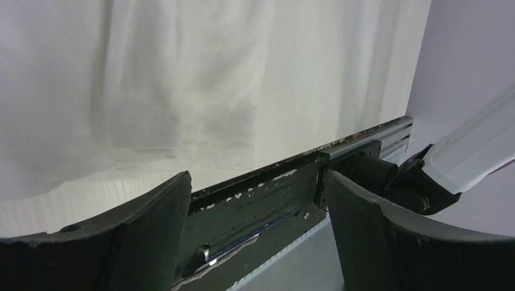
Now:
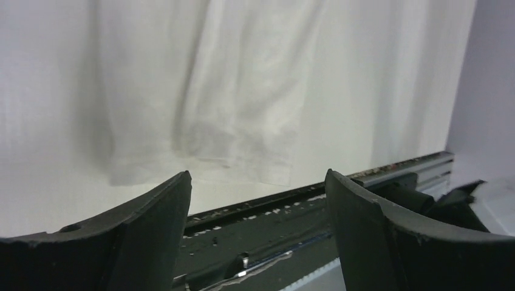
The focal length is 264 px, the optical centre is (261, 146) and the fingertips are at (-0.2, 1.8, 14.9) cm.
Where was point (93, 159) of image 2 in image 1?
out of view
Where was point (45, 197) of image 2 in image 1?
out of view
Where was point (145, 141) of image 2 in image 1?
[52, 130]
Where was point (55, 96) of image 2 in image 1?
out of view
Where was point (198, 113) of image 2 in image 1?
[124, 89]
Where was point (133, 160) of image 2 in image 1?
[35, 158]
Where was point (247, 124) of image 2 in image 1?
[194, 100]
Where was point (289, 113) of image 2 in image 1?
[248, 83]
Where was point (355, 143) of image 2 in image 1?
[322, 112]
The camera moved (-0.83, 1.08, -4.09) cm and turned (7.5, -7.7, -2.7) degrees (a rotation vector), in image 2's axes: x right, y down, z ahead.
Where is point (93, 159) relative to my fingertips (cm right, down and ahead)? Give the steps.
Match in image 1: out of view, so can't triangulate
Depth ≈ 18.0 cm
Right of the camera = (x - centre x) · depth / focal length = (93 - 261) · 18.0 / 264 = -11.5 cm
Down from the camera = (y - centre y) · depth / focal length = (159 - 146) · 18.0 / 264 = 0.9 cm
Offset = (right, down, depth) - fingertips = (-11.5, 0.9, 18.0) - (-0.2, 1.8, 14.9) = (-11.3, -0.9, 3.1) cm
Between the fingers? no
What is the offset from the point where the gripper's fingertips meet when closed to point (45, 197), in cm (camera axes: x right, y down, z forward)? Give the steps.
Match in image 1: out of view, so can't triangulate
Depth ≈ 16.8 cm
Right of the camera ≈ -14.0 cm
Down from the camera ≈ 3.3 cm
Offset = (right, down, depth) - fingertips = (-14.0, 3.3, 16.8) - (-0.2, 1.8, 14.9) = (-13.8, 1.5, 1.9) cm
Between the fingers? no
